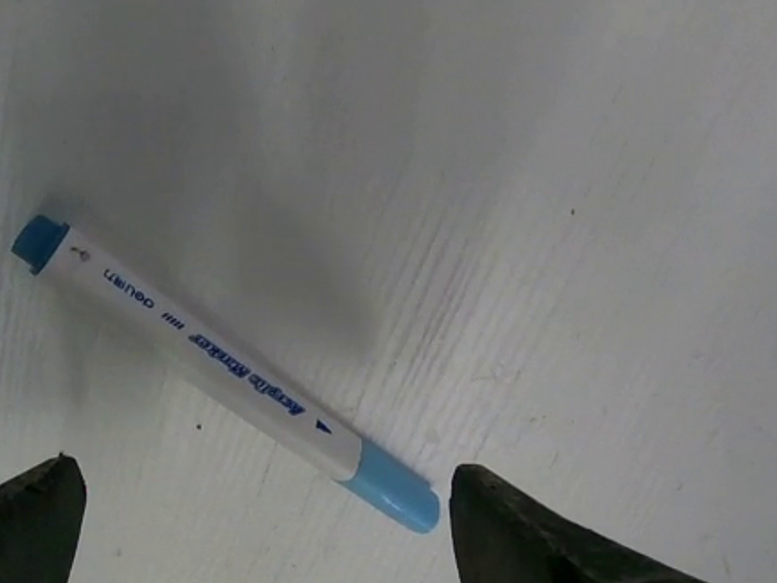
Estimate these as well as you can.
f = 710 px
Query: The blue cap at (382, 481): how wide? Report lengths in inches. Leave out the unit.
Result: 0.5
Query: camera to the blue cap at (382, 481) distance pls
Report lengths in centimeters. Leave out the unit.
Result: 17.8
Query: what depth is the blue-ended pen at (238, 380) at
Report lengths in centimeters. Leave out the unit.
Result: 16.0
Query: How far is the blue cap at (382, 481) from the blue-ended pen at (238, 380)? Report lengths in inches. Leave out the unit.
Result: 1.8
